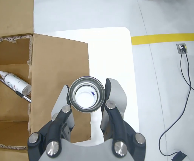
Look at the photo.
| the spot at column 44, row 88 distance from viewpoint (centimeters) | 17.7 |
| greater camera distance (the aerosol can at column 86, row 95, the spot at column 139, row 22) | spot at column 139, row 22 |
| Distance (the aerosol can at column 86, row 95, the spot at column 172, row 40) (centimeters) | 145.2 |
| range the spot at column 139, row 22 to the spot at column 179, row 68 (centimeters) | 71.3 |
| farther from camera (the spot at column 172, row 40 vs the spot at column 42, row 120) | spot at column 172, row 40 |
